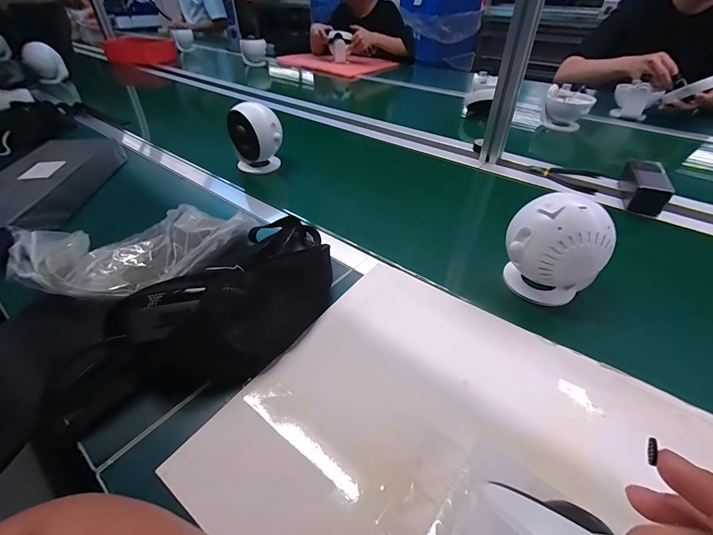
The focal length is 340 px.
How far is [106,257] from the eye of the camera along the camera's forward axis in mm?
454

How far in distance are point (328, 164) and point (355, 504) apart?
728 mm

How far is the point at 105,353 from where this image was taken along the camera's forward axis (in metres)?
0.339

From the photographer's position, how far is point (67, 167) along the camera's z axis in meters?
0.664

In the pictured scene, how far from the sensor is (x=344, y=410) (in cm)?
34.0

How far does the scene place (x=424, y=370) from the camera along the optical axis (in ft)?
1.213

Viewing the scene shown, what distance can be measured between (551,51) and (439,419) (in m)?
1.539

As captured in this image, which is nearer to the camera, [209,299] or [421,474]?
[421,474]

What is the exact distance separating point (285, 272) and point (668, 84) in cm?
120.8

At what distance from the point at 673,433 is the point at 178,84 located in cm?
250.1

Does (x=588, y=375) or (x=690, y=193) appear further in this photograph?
(x=690, y=193)

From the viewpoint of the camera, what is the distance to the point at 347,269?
502 mm

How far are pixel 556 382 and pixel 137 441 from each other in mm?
421

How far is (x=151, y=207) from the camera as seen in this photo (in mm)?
890

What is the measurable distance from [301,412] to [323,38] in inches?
65.05

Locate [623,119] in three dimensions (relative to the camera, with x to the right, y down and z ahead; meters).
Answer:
(0.798, -0.441, 1.013)

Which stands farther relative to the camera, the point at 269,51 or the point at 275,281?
the point at 269,51

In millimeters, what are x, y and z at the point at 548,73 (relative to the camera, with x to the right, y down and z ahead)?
(738, -747, 1305)

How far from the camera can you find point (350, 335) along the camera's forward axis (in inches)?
15.78

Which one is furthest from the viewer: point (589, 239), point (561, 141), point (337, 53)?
point (337, 53)

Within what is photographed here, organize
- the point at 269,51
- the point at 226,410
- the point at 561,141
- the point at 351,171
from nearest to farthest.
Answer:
the point at 226,410
the point at 351,171
the point at 561,141
the point at 269,51

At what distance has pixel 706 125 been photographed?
3.734ft

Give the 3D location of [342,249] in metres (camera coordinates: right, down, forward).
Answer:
(-0.022, -0.028, 0.521)
